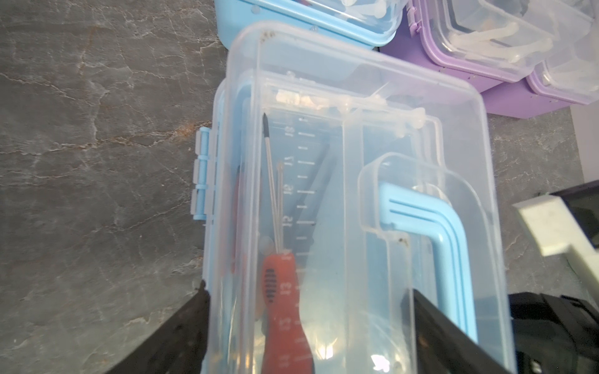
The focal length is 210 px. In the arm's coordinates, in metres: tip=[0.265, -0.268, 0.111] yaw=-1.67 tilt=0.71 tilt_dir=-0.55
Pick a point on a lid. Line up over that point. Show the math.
Lid: at (502, 35)
Going straight down, the gripper lands at: (261, 263)
Error right in the picture ≈ 0.203 m
Error up in the picture ≈ 0.195 m
Picture right, in the arm's axes = (cos(yaw), sin(yaw)) = (cos(-1.67), sin(-1.67)) = (-0.099, -0.995)
Picture up, in the arm's axes = (-sin(yaw), cos(yaw)) = (0.995, -0.099)
Move = error right × picture right + error up × picture up = 0.203 × (-0.099, -0.995) + 0.195 × (0.995, -0.099) = (0.174, -0.221) m
Goal = tip + move = (0.265, -0.268) + (0.174, -0.221) = (0.439, -0.489) m
Length of the move = √(0.174² + (-0.221)²) = 0.281 m
Lined up to begin with (within 0.02 m)? 0.281 ≥ 0.02, so no
